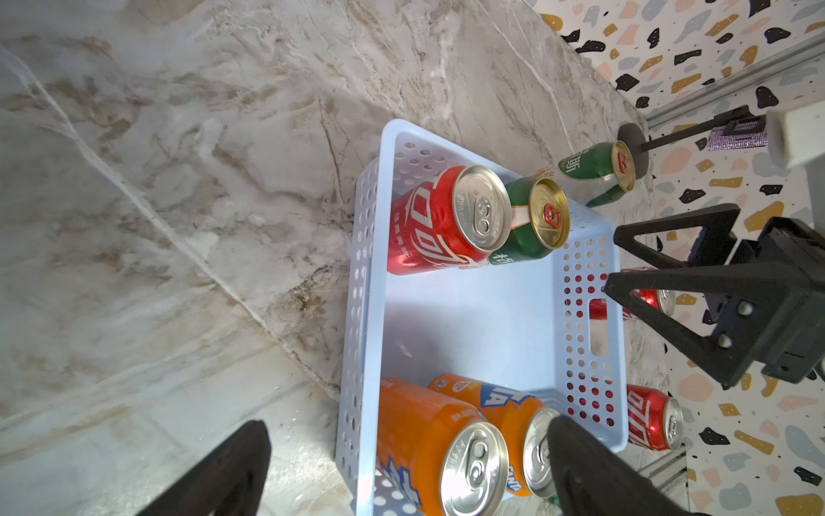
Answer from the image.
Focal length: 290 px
Question: from the fingertips, is the dark green-and-white aluminium can seen at (597, 178) under 200 millimetres away
True or false?
Answer: False

Question: Need the left-right offset of the red can seen at (654, 411) wrt the fingertips. A rough figure will do.
Answer: Right by 279 millimetres

Question: The dark green can seen at (539, 230) sits on which side of the fingers, left or right?
Answer: Right

Question: How far are the pincers' tips from the orange can seen at (442, 452)? A rough figure will do.
Answer: 80 millimetres

Question: Tell me how much farther the gripper must advance to line up with the dark green can seen at (539, 230). A rough figure will do.
Answer: 148 millimetres

